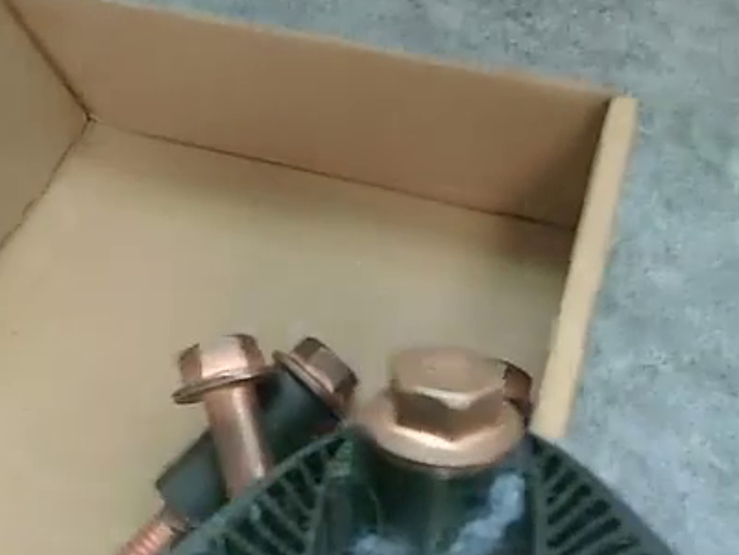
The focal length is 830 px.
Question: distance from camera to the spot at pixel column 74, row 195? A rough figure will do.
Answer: Somewhere near 0.22 m.

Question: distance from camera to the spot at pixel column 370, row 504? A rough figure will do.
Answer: Somewhere near 0.11 m.

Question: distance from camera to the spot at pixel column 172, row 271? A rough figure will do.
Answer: Somewhere near 0.21 m.

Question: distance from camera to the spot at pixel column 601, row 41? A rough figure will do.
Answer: Somewhere near 0.23 m.

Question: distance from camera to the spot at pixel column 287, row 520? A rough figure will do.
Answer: Somewhere near 0.10 m.

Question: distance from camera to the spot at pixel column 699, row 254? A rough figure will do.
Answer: Somewhere near 0.19 m.

